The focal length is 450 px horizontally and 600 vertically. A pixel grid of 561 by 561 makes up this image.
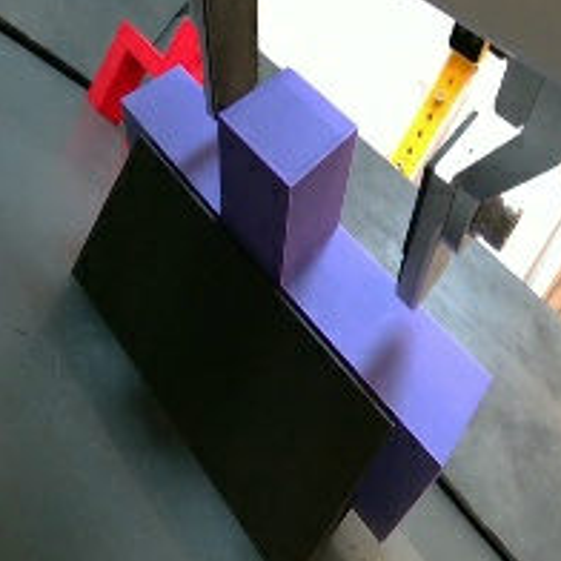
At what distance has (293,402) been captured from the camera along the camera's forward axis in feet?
0.447

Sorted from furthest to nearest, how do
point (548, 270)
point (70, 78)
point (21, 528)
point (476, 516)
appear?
point (548, 270)
point (70, 78)
point (476, 516)
point (21, 528)

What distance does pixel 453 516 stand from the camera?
304 mm

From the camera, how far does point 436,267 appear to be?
123 millimetres

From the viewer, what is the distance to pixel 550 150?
86 mm

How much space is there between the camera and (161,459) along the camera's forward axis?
0.135 meters

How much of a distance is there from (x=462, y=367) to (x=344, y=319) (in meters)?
0.038

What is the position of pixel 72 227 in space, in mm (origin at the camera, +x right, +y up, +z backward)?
(-95, 18, -205)

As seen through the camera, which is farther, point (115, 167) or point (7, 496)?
point (115, 167)

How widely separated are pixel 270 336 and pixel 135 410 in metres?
0.046

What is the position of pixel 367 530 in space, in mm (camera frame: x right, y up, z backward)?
(39, -83, -198)

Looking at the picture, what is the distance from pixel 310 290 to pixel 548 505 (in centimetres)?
28.9

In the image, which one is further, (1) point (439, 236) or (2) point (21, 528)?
(1) point (439, 236)

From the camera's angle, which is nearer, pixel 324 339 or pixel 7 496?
pixel 7 496

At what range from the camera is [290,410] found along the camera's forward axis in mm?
136

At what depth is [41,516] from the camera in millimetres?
95

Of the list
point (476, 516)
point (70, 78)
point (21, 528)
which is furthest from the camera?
point (70, 78)

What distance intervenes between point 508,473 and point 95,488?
0.321 m

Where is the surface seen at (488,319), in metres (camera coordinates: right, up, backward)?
(0.190, -0.027, -0.407)

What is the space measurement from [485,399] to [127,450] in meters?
0.320

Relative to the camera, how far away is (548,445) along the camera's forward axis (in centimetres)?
35.2

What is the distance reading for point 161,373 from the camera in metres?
0.156

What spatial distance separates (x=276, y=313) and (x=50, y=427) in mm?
66
